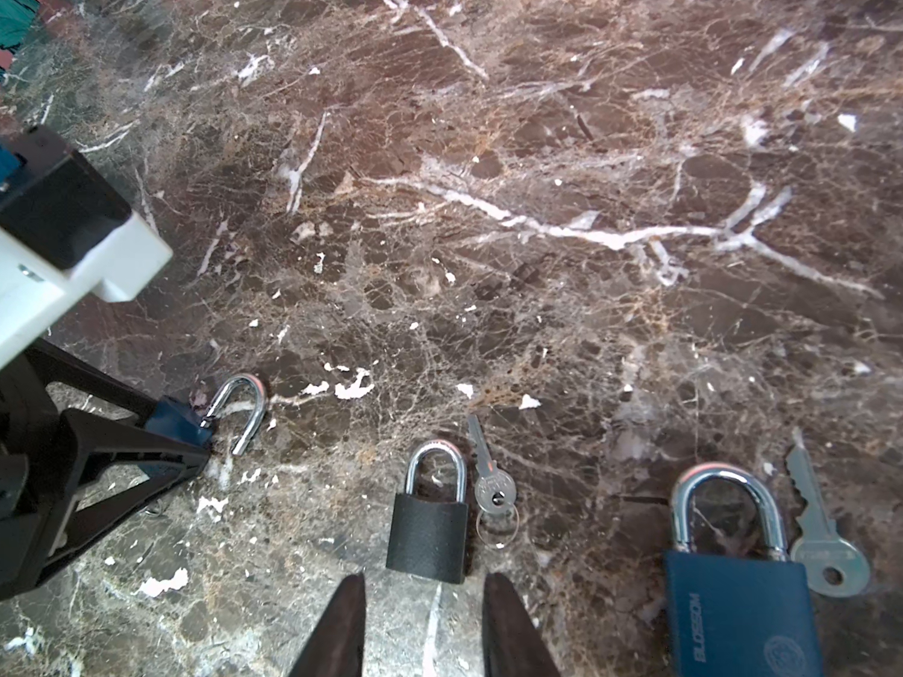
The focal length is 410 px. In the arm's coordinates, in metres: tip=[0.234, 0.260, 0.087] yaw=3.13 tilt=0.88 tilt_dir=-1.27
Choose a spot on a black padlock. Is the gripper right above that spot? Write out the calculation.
Black padlock: pixel (428, 533)
Going straight down, the gripper lands at: (481, 566)
Gap right in the image: about -0.018 m
Gap up in the image: about 0.012 m
Image right, in the arm's axes = (cos(yaw), sin(yaw)) = (cos(3.13), sin(3.13)) = (-1.000, 0.012)
Image up, in the arm's axes = (-sin(yaw), cos(yaw)) = (-0.012, -1.000)
Move = gap right * image right + gap up * image up = -0.018 * (-1.000, 0.012) + 0.012 * (-0.012, -1.000) = (0.018, -0.012) m
Goal = tip + move = (0.234, 0.260) + (0.018, -0.012) = (0.252, 0.248) m
Length of the move = sqrt(0.018^2 + (-0.012)^2) = 0.022 m
Lined up (within 0.02 m)? 0.022 >= 0.02, so no
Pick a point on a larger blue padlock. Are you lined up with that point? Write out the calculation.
Larger blue padlock: pixel (744, 620)
Going straight down, the gripper lands at: (481, 566)
Gap right in the image: about 0.081 m
Gap up in the image: about -0.011 m
Image right, in the arm's axes = (cos(yaw), sin(yaw)) = (cos(3.13), sin(3.13)) = (-1.000, 0.012)
Image up, in the arm's axes = (-sin(yaw), cos(yaw)) = (-0.012, -1.000)
Move = gap right * image right + gap up * image up = 0.081 * (-1.000, 0.012) + (-0.011) * (-0.012, -1.000) = (-0.081, 0.012) m
Goal = tip + move = (0.234, 0.260) + (-0.081, 0.012) = (0.153, 0.272) m
Length of the move = sqrt((-0.081)^2 + 0.012^2) = 0.082 m
Lined up (within 0.02 m)? 0.082 >= 0.02, so no
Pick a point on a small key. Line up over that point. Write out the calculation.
Small key: pixel (494, 486)
Going straight down, the gripper lands at: (481, 566)
Gap right in the image: about 0.008 m
Gap up in the image: about 0.028 m
Image right, in the arm's axes = (cos(yaw), sin(yaw)) = (cos(3.13), sin(3.13)) = (-1.000, 0.012)
Image up, in the arm's axes = (-sin(yaw), cos(yaw)) = (-0.012, -1.000)
Move = gap right * image right + gap up * image up = 0.008 * (-1.000, 0.012) + 0.028 * (-0.012, -1.000) = (-0.008, -0.028) m
Goal = tip + move = (0.234, 0.260) + (-0.008, -0.028) = (0.226, 0.232) m
Length of the move = sqrt((-0.008)^2 + (-0.028)^2) = 0.029 m
Lined up already (within 0.02 m)? 0.029 >= 0.02, so no
